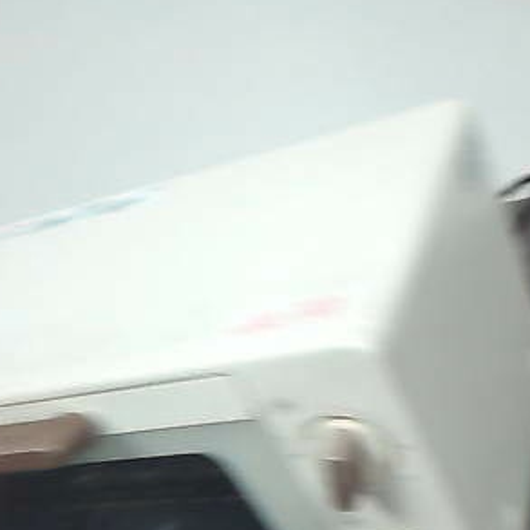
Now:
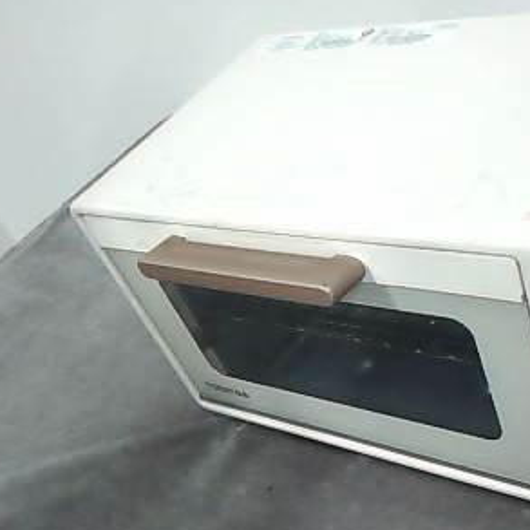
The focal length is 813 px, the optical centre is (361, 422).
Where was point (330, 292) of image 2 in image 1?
[57, 451]
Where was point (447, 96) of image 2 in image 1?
[164, 244]
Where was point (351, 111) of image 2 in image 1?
[75, 275]
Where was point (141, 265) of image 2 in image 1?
out of view
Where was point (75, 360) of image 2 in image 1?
out of view
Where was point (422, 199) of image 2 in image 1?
[138, 340]
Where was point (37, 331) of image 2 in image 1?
out of view
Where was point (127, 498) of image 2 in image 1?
out of view
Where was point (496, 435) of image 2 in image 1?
out of view
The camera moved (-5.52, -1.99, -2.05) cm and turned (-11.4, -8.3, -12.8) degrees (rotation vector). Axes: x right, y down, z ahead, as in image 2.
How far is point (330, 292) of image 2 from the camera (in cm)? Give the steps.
Same point in image 1: (57, 451)
Lens distortion: small
Corrected for the turn = (57, 451) rotated by (11.4, 8.3, 12.8) degrees = (199, 237)
Disparity in x = 199 - 330 = -131 px
Pixels from centre = 199 - 361 = -162 px
Depth = (focal length * move right - pixels from centre * move ahead) / disparity = (813 * (-5.52) - (-162) * (-2.05)) / (-131) = (-4487.76 - 332.1) / (-131) = -4819.86 / (-131) = 36.8 cm
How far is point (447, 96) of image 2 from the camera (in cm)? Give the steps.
Same point in image 1: (164, 244)
Lens distortion: small
Corrected for the turn = (164, 244) rotated by (11.4, 8.3, 12.8) degrees = (340, 42)
Disparity in x = 340 - 447 = -107 px
Pixels from centre = 340 - 361 = -21 px
Depth = (focal length * move right - pixels from centre * move ahead) / disparity = (813 * (-5.52) - (-21) * (-2.05)) / (-107) = (-4487.76 - 43.05) / (-107) = -4530.81 / (-107) = 42.3 cm
